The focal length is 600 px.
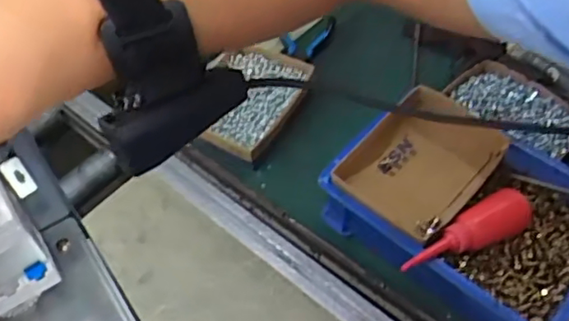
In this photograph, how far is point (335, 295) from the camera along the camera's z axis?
707mm

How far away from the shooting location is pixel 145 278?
723 mm

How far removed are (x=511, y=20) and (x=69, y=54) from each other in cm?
18.4

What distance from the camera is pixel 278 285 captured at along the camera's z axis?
726 mm

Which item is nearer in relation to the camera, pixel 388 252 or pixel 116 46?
pixel 116 46

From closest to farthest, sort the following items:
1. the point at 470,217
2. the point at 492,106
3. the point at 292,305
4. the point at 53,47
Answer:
1. the point at 53,47
2. the point at 470,217
3. the point at 292,305
4. the point at 492,106

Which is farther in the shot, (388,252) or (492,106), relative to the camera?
(492,106)

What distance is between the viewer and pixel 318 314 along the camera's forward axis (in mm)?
698

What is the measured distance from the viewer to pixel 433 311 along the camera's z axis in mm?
672

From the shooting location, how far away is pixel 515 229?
65.3 cm

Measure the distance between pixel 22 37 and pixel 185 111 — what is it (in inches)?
3.38

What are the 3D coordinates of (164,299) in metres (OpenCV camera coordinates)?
(-0.143, 0.166, 0.713)

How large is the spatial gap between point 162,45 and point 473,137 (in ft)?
1.878

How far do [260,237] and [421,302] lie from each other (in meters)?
0.215

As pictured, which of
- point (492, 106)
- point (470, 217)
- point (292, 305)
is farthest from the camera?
point (492, 106)

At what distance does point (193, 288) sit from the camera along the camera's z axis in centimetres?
72.4

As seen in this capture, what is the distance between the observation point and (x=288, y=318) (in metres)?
0.699

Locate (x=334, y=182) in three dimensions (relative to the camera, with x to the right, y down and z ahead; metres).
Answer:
(0.057, 0.025, 0.683)

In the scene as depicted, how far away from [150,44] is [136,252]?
1.797 ft

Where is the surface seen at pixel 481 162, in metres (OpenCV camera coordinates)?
(0.236, 0.002, 0.714)

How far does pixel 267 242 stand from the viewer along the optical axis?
29.94 inches

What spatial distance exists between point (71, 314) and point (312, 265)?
37.2cm

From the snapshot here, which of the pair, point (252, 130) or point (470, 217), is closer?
point (470, 217)
